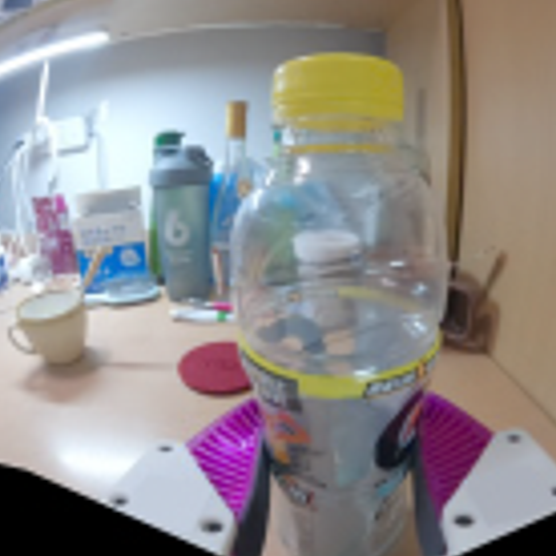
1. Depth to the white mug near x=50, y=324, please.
306 millimeters.
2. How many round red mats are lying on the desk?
There is one round red mat on the desk.
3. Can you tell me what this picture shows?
A gripper with purple ribbed fingers is around a clear plastic bottle at a wooden desk, with a mug, a shaker and other containers behind it.
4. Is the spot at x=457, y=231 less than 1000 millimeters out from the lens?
Yes.
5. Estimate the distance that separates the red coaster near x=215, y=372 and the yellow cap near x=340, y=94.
315 millimeters.
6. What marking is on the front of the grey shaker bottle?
A pale number 6
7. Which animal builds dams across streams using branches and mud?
Beavers build dams from branches and mud.
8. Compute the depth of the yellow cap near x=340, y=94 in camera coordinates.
75 millimeters.
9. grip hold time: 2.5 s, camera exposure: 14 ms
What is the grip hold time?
2.5 s
